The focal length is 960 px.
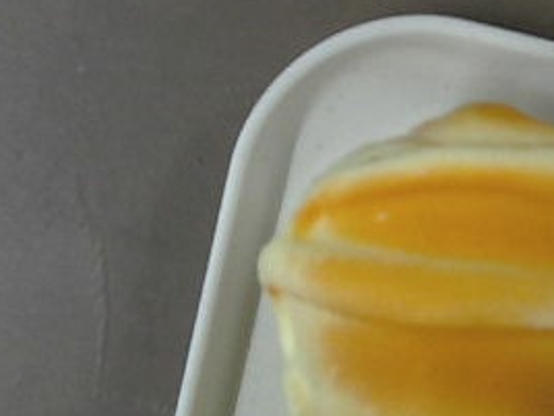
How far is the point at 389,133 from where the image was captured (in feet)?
0.578

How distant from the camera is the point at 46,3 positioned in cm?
17.8

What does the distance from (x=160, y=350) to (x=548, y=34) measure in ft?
0.313

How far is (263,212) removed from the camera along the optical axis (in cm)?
17.9

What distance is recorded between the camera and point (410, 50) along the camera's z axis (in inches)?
6.80

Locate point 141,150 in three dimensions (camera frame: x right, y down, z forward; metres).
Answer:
(-0.025, -0.011, 0.182)

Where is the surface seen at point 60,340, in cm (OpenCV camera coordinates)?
(-4.1, 2.5, 18.9)

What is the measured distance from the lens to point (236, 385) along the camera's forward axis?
187 millimetres

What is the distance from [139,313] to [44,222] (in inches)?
0.97

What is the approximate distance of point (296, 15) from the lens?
0.579 ft

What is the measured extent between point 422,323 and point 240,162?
0.173 feet

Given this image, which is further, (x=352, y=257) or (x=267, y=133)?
(x=267, y=133)

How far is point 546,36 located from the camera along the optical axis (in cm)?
17.6

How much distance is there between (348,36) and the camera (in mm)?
167

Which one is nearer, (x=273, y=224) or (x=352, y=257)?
(x=352, y=257)

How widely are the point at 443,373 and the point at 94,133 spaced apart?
83 millimetres

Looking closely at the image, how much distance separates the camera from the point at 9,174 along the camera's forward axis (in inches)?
7.23

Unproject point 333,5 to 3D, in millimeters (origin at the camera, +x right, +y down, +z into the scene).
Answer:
(10, -38, 176)

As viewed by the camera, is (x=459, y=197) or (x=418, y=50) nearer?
(x=459, y=197)

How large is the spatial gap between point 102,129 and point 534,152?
0.082 m

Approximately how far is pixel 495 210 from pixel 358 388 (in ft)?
0.105
